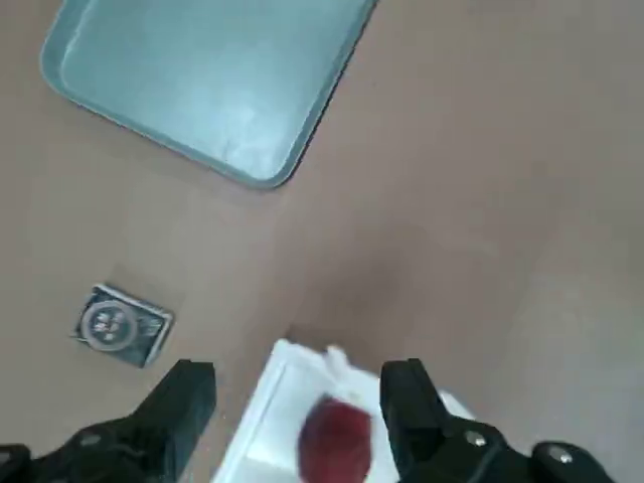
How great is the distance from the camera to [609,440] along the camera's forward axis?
0.463m

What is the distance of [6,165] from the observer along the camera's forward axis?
0.365m

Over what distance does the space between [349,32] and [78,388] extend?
1.483 ft

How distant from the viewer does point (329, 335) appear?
412mm

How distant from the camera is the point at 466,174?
423 millimetres

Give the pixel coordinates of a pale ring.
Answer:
(123, 324)

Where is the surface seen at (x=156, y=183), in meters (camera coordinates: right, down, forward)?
(-0.167, -0.061, 0.383)

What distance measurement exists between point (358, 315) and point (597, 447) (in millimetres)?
337

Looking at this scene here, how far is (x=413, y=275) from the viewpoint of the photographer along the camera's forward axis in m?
0.421

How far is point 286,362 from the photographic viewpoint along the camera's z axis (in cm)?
40.4

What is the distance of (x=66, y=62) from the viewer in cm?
36.7

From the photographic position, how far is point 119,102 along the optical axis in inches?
14.76

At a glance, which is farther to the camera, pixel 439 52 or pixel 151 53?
pixel 439 52

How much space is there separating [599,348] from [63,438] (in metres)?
0.592

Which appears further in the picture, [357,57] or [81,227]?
[357,57]

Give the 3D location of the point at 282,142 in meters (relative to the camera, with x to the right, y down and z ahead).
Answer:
(-0.044, -0.105, 0.396)

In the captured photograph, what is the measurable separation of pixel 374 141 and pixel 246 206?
15.0 centimetres
